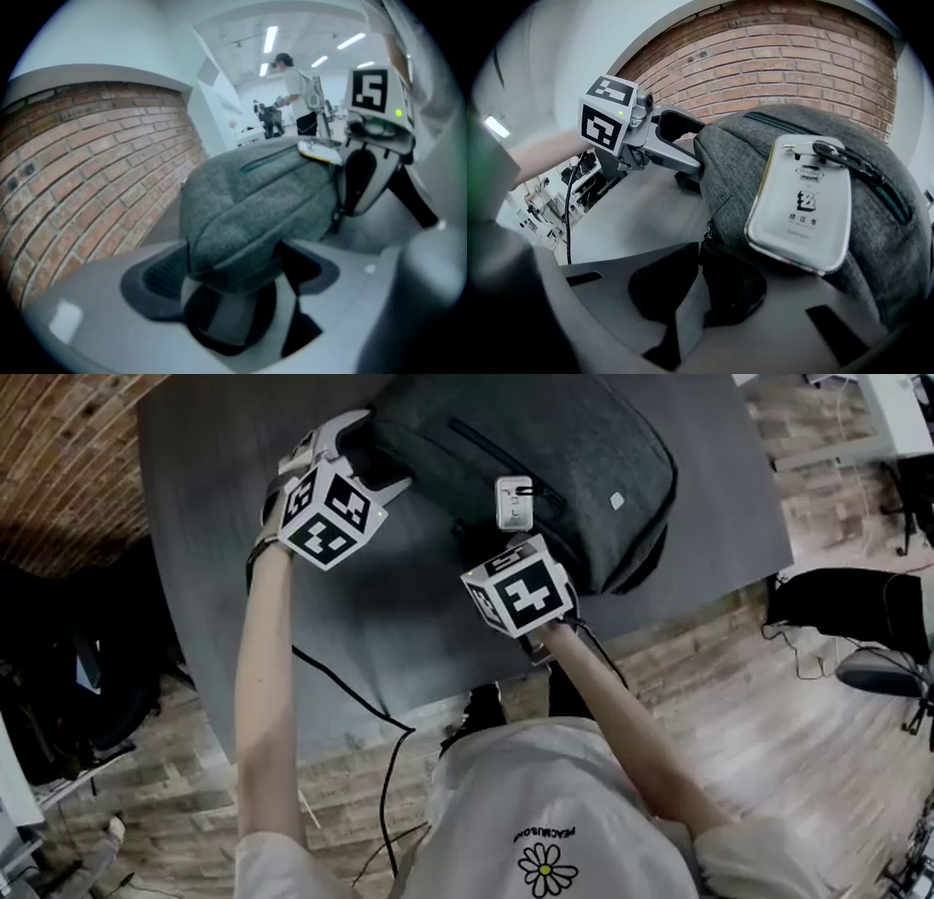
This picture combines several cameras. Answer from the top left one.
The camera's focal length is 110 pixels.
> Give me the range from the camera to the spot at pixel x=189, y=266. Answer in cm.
7.2 centimetres.
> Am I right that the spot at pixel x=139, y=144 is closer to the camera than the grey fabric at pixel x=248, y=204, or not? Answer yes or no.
No.
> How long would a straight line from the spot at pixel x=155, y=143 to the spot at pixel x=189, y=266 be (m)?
0.634 metres.
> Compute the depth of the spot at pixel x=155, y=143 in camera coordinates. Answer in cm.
48.3 centimetres.
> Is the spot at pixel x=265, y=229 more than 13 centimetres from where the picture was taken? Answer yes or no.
No.
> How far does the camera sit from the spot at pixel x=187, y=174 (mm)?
685 millimetres.
